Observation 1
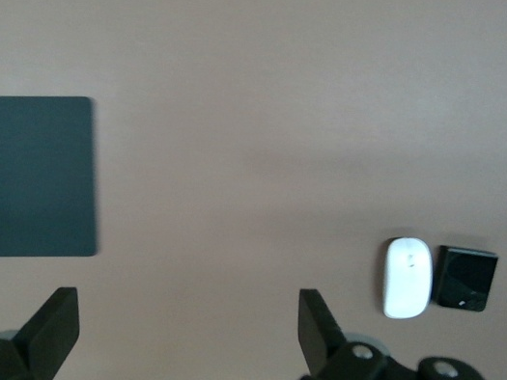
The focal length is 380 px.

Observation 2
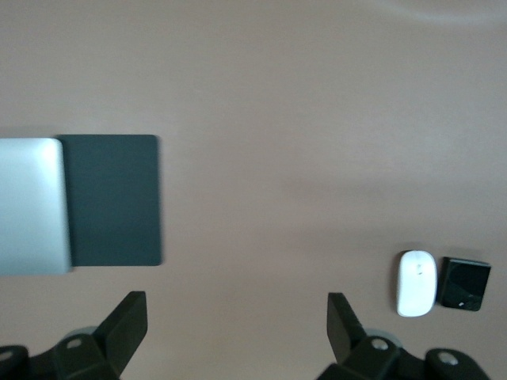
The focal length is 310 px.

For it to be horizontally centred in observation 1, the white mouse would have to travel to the left.
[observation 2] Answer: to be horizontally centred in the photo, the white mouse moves left.
